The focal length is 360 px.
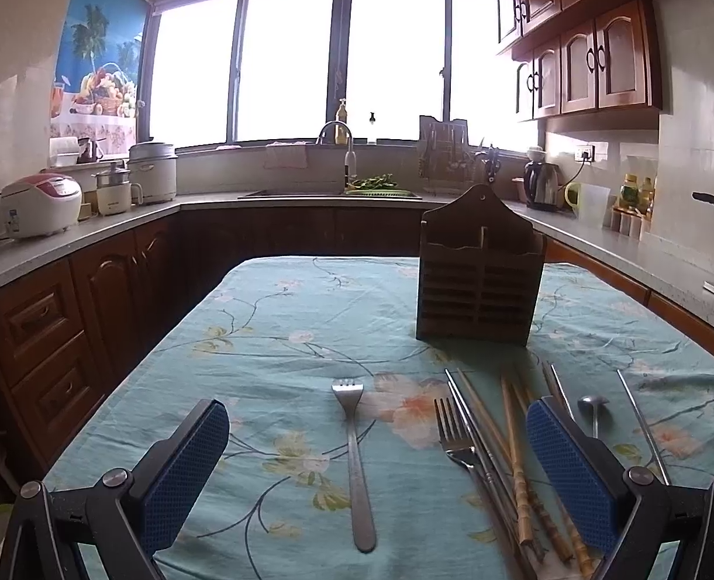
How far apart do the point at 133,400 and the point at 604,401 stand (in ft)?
1.538

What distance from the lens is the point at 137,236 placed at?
3.804 ft

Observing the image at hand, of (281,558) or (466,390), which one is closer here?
(281,558)

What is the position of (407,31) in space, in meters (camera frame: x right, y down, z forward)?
(0.327, -1.829, 2.071)

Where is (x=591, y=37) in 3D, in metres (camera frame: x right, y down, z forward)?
(0.955, -1.069, 0.994)

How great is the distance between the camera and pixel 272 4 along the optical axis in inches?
77.66

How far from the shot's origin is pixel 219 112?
7.140ft

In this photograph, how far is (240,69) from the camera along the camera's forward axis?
216.8 cm

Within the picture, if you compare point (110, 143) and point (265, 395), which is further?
point (110, 143)

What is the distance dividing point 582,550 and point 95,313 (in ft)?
4.037

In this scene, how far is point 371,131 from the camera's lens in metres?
2.339

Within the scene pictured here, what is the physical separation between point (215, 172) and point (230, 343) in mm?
1873

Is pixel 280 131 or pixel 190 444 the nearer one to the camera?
pixel 190 444

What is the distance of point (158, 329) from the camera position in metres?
1.342

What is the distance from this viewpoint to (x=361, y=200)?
1.464 meters

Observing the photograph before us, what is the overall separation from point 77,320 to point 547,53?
2.333 metres

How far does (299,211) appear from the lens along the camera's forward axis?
148.2cm
